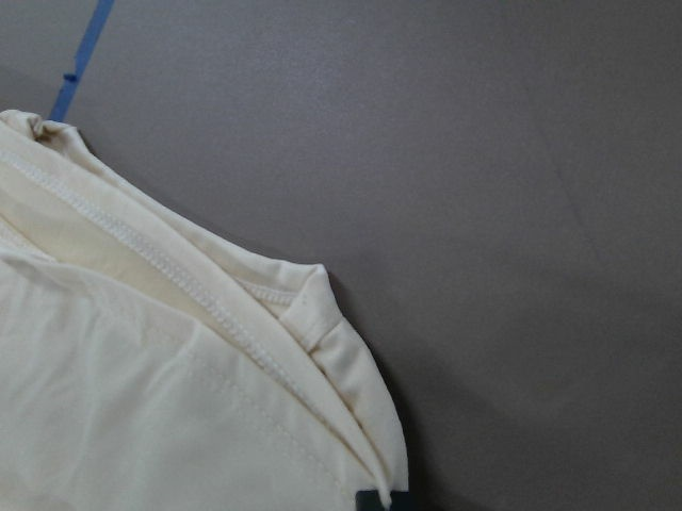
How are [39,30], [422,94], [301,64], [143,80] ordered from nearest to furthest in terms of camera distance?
[422,94]
[301,64]
[143,80]
[39,30]

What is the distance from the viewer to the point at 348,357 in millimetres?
171

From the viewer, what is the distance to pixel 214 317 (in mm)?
192

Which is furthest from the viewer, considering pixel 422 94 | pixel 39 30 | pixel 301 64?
pixel 39 30

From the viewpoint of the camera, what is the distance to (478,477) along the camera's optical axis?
15.8 centimetres

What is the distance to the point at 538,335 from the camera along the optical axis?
15.6 centimetres

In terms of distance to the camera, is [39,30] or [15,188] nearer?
[15,188]

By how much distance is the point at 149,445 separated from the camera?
0.638ft

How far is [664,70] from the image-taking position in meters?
0.152

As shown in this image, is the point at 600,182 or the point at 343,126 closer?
the point at 600,182

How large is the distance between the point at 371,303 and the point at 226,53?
12.7 cm

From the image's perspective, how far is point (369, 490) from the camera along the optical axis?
0.155 m

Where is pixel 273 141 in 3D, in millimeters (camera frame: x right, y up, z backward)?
(-28, 46, -200)

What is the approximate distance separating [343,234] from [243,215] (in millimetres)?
45

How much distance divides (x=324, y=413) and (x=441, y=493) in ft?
0.151

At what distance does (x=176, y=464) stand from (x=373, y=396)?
8.5 cm

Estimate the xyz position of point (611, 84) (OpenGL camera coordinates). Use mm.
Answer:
(86, 54, -157)

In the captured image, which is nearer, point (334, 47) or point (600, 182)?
point (600, 182)

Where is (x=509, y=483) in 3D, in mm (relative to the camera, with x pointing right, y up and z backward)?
(53, -72, -154)

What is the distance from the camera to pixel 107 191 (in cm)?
22.0

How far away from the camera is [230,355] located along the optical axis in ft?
0.606

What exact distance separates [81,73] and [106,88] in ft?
0.066

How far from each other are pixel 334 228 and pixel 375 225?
0.65 inches
